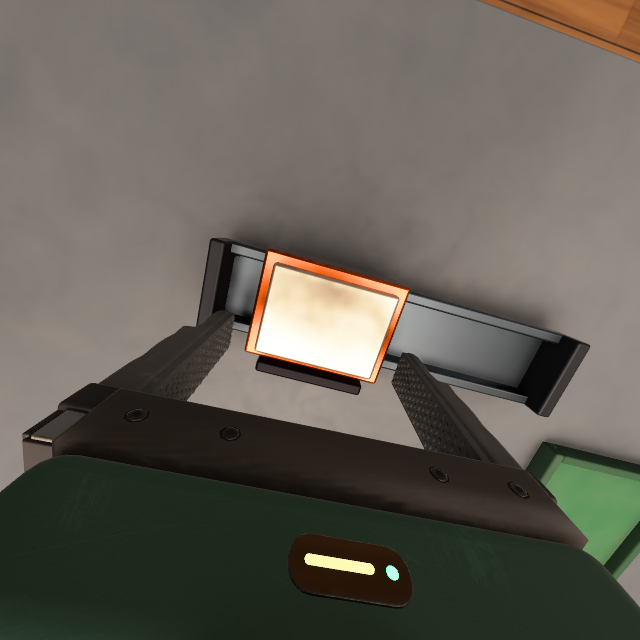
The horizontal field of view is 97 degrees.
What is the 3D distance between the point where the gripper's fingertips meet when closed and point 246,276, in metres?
0.074

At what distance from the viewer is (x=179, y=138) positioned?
7.38 inches

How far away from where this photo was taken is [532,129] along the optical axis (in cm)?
18.8

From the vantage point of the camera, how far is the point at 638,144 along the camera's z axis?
19.1 centimetres

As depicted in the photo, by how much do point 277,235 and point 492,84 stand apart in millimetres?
169

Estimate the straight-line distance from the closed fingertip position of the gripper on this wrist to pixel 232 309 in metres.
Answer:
0.072

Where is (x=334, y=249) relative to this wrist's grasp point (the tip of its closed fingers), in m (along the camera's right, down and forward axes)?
(0.013, -0.072, 0.024)

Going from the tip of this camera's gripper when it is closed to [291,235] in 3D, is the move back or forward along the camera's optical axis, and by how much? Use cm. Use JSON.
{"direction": "forward", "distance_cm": 2.1}

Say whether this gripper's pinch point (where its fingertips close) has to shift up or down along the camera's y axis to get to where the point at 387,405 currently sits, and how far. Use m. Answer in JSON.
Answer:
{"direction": "down", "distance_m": 0.056}

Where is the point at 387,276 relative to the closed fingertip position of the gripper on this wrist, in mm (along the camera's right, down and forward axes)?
(54, -53, 31)

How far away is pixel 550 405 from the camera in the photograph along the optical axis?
203 millimetres

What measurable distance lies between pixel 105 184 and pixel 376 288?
0.199m

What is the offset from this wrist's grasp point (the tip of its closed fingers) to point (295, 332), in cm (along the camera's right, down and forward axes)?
(-1.2, -1.2, -1.6)

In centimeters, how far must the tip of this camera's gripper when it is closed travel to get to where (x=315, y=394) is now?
7.5

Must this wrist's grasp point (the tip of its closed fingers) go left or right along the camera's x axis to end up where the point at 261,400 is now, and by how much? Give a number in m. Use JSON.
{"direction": "left", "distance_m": 0.049}

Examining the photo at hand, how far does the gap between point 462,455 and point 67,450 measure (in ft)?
0.380

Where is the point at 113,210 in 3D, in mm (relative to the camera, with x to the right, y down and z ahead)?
(-147, -78, 200)

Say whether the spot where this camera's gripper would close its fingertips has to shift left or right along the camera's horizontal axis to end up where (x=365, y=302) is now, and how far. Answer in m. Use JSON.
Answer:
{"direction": "right", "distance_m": 0.029}

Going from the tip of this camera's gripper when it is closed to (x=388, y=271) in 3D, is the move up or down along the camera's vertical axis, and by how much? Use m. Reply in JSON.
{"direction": "up", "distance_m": 0.056}

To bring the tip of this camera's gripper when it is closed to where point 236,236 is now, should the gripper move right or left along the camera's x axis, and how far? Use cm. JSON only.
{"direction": "left", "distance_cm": 5.9}
